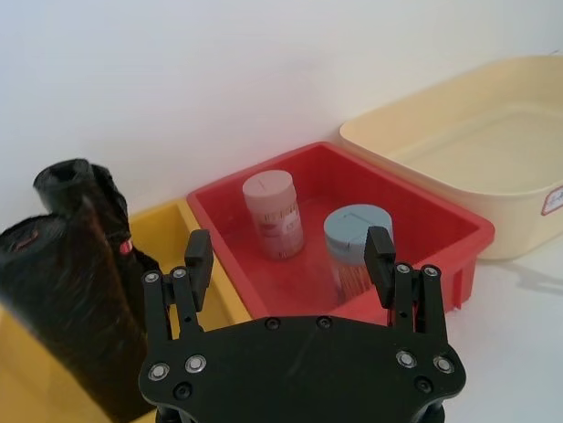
Question: Find the distance between the garbage bag at (65, 309) and the spot at (225, 126). Answer "unknown" if you can't see it.
Answer: 25.5 centimetres

Question: Which of the spot at (119, 164) and the spot at (548, 16) is at the front, depth-wise?
Answer: The spot at (119, 164)

Question: Point to a yellow bin, then give the depth in cm. Answer "unknown" if you can't see it.
Answer: (172, 225), 39.5 centimetres

Question: Farther one, the spot at (99, 113) or the spot at (247, 379)?
Answer: The spot at (99, 113)

Question: Where in the image do you see a slimmer roll, and how far from the camera (in cm)? Answer "unknown" if you can't see it.
Answer: (92, 185), 28.3 centimetres

